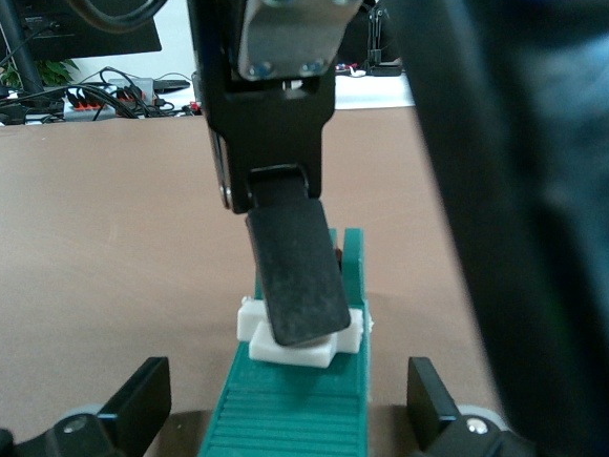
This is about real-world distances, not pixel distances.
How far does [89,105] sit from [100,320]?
2.171ft

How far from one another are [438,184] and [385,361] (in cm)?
10.1

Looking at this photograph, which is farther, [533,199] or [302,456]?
[302,456]

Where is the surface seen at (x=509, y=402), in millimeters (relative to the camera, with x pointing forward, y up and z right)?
(96, -42, 50)

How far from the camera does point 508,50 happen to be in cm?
7.9

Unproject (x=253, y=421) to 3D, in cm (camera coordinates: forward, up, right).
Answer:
(11.2, -5.3, -1.4)

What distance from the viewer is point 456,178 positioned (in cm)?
8.7

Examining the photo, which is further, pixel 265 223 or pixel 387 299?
pixel 387 299

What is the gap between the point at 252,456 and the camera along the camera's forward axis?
0.103 metres

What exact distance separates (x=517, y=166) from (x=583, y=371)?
4.6cm

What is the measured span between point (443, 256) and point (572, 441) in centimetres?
15.6

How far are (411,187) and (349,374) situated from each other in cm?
24.2

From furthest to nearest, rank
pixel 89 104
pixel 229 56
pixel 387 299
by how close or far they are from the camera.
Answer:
pixel 89 104 > pixel 387 299 > pixel 229 56

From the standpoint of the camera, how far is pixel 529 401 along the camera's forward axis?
0.092 metres

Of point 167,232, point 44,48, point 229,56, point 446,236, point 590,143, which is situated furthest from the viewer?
point 44,48

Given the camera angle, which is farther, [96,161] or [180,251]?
[96,161]

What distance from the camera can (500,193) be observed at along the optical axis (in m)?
0.082

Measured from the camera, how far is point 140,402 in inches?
5.07

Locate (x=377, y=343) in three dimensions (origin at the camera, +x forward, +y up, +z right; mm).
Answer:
(179, -51, 32)

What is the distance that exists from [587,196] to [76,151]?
563 millimetres

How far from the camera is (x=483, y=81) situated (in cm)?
8.0

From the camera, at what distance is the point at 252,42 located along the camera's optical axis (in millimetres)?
94

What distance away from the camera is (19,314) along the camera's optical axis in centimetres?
21.4
